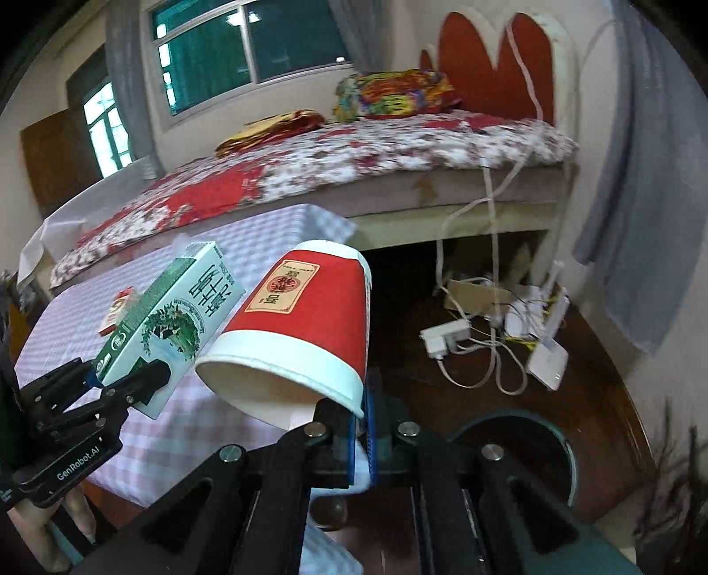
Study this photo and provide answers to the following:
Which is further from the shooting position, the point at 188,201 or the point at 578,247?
the point at 188,201

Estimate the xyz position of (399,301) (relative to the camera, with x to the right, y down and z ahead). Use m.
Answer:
(0.139, -0.012, 0.891)

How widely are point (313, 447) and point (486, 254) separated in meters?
0.952

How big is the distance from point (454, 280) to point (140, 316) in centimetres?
76.8

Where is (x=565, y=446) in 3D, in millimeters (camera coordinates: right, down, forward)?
(309, 210, 273)

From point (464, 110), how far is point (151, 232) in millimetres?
1305

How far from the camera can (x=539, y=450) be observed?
0.332 metres

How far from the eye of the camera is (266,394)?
12.3 centimetres

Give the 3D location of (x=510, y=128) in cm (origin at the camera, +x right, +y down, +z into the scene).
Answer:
(40.1, -46.5, 51.7)

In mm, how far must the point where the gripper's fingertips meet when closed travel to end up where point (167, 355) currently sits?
131

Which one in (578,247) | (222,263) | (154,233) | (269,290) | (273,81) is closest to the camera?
(269,290)

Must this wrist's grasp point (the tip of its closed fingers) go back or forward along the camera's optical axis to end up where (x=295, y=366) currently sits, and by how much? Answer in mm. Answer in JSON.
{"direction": "back", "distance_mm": 52}

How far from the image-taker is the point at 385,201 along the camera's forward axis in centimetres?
57.3

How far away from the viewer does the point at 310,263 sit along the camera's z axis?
0.392 feet

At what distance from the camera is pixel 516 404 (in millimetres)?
566

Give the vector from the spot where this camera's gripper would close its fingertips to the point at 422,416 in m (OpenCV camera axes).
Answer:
(0.155, 0.229, 0.469)

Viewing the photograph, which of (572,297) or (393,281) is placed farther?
(393,281)

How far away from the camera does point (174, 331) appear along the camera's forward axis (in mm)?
152

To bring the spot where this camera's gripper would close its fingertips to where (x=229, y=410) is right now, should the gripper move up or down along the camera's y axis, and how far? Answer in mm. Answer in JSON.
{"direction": "down", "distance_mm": 54}

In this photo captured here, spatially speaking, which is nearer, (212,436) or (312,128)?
(212,436)

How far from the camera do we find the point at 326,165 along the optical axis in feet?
1.673

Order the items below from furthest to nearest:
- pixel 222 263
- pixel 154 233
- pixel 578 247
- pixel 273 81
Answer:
pixel 273 81
pixel 154 233
pixel 578 247
pixel 222 263

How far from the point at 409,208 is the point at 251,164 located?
0.418m

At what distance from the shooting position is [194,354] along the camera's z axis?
0.171 metres

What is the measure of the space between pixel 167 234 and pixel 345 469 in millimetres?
720

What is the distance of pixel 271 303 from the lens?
0.319ft

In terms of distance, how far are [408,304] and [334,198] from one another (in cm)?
44.9
